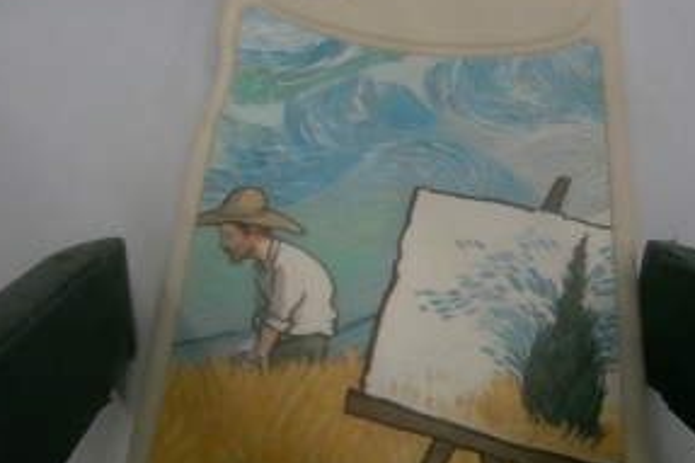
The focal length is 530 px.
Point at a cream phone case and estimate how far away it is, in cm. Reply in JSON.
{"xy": [395, 367], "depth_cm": 8.4}
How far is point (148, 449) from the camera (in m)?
0.080
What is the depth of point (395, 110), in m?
0.099
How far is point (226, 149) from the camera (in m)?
0.096
